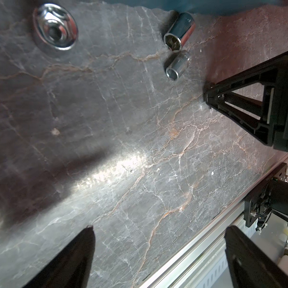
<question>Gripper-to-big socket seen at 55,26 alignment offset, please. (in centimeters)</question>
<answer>Left by 5.3 centimeters, then up by 10.0 centimeters.</answer>
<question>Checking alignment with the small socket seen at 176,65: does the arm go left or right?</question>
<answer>Right.</answer>
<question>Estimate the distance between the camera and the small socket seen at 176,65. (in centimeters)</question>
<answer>About 14.3 centimeters.</answer>
